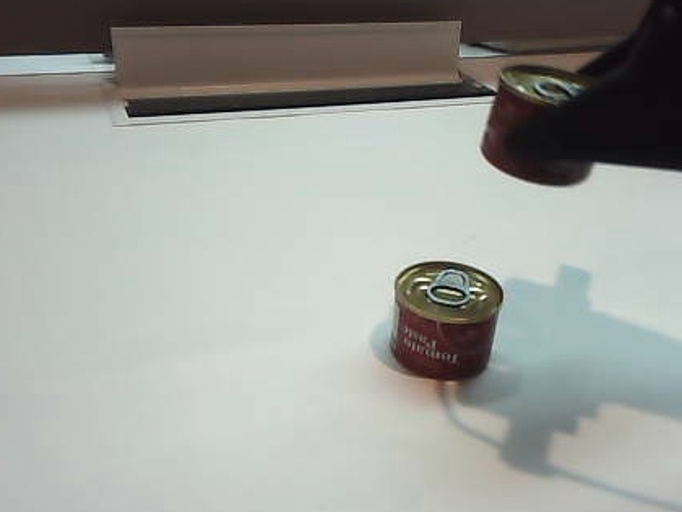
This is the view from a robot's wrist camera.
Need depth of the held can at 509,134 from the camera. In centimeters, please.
around 31.9 cm
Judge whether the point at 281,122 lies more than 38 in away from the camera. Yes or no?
no
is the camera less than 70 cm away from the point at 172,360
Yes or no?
yes
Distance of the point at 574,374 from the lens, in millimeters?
around 371 mm
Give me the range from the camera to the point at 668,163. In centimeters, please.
around 27.6 cm
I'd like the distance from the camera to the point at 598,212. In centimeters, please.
around 53.7 cm
